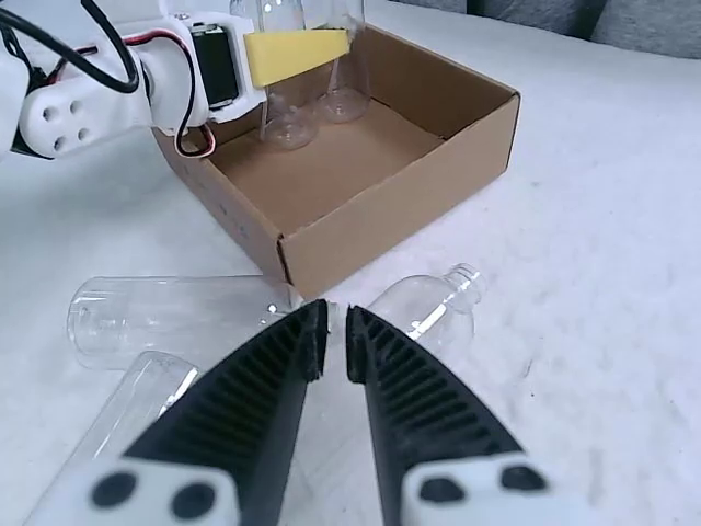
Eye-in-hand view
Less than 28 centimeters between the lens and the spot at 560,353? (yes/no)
yes
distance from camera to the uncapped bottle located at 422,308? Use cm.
Estimated at 23.8 centimeters.
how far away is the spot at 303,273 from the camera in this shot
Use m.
Maybe 0.229 meters.
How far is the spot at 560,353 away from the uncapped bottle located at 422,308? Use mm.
Around 64 millimeters, point to point.
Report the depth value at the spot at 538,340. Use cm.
It's roughly 22.5 centimeters from the lens.
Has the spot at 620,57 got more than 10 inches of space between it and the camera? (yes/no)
yes
